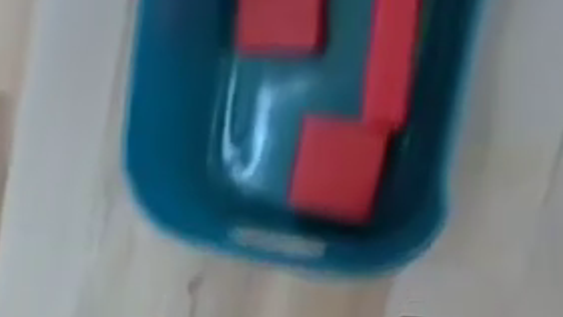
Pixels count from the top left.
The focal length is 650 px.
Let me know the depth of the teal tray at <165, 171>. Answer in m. 0.231
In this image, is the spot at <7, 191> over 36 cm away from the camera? no
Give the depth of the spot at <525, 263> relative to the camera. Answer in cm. 24.7
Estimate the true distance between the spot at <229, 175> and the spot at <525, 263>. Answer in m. 0.116
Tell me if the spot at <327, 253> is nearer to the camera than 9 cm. no
